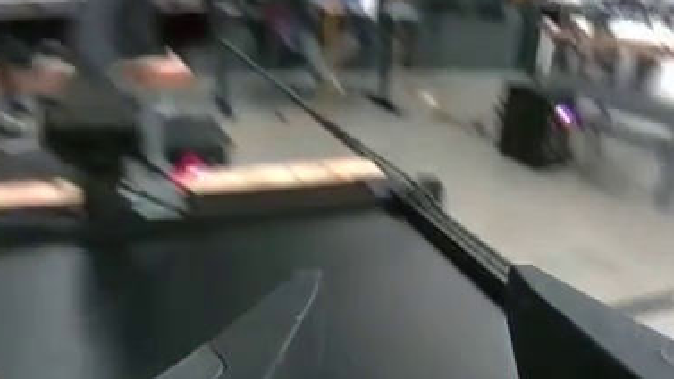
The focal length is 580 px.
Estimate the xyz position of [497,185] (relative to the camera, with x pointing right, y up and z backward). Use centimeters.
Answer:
(87.8, 2.5, -311.9)

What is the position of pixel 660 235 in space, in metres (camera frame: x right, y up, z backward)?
(1.490, -0.209, -2.576)

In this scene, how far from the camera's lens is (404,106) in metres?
4.635

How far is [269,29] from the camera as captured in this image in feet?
13.721

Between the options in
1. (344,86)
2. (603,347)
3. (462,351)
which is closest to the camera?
(603,347)

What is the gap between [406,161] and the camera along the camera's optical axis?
340.7 centimetres

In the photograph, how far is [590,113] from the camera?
3463 millimetres

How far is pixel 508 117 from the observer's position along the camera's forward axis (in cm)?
351.4

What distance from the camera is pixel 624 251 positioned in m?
2.432

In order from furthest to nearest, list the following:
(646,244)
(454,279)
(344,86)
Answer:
(344,86) → (646,244) → (454,279)

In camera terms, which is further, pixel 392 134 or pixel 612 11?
pixel 392 134

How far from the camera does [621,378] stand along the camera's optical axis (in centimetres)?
6.6

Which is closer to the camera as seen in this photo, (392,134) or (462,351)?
(462,351)

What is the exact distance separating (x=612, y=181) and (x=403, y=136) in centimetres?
133.9

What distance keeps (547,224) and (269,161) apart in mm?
1541

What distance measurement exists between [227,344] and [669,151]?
329.0cm

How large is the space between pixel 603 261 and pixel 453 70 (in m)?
3.179

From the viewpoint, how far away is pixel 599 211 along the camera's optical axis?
282.2 centimetres

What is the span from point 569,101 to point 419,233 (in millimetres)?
2902

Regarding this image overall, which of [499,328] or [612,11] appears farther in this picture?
[612,11]

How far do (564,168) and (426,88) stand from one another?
195.7 cm

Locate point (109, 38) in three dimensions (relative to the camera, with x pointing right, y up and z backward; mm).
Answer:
(-99, 66, -262)

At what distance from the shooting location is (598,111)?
3.440m
